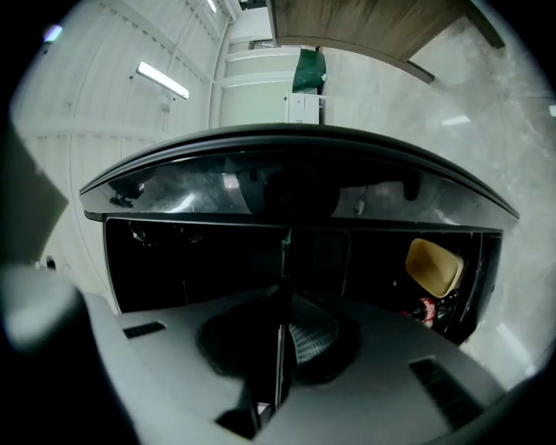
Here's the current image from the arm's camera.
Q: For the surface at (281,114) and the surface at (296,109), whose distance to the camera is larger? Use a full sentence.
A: Given the surface at (281,114) and the surface at (296,109), the farther one from the lens is the surface at (281,114).
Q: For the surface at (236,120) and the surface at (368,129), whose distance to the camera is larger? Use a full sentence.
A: Given the surface at (236,120) and the surface at (368,129), the farther one from the lens is the surface at (236,120).
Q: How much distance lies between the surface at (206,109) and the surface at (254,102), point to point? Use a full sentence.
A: The surface at (254,102) lies at a distance from the surface at (206,109) of about 1.25 meters.
